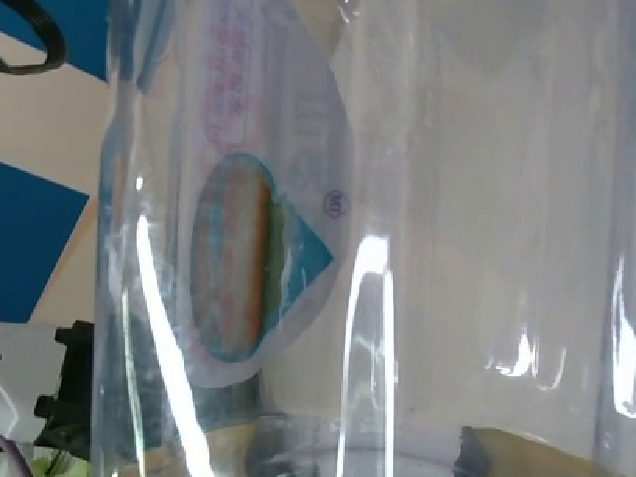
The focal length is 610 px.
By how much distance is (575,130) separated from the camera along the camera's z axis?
197 millimetres

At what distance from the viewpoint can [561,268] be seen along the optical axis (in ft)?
0.611

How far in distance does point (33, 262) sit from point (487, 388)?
627 mm

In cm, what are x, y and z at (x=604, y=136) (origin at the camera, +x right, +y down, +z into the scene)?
(9.3, -3.3, 19.3)

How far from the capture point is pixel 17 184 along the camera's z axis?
0.645 meters

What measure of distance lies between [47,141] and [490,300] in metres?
0.559

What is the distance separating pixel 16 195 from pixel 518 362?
0.603 m

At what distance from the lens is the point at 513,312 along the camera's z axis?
0.617 feet

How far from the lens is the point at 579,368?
175 millimetres

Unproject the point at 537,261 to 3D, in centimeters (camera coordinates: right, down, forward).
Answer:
(7.0, 0.7, 19.0)

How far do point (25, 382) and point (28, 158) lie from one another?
0.326 meters

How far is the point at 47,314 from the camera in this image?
2.388 feet

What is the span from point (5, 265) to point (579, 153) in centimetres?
65.1

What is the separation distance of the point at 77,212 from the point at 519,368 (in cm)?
59.3

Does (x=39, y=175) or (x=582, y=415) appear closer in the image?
(x=582, y=415)

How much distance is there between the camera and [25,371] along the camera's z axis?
383mm

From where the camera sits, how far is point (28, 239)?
0.678m

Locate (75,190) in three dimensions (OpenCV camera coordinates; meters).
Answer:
(-0.256, -0.050, 0.664)

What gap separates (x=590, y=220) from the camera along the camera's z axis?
0.187 meters

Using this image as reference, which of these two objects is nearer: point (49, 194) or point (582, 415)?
point (582, 415)
